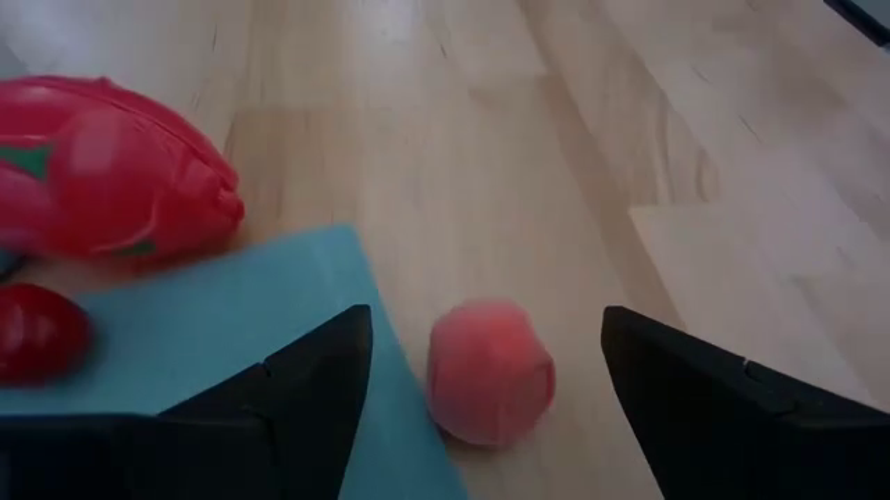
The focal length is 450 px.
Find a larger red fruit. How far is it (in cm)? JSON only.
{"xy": [103, 188], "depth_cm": 10.3}
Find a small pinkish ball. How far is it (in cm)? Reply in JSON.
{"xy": [490, 374], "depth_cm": 9.8}
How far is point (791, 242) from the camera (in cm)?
16.3
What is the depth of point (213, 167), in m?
0.119
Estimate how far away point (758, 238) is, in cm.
16.3
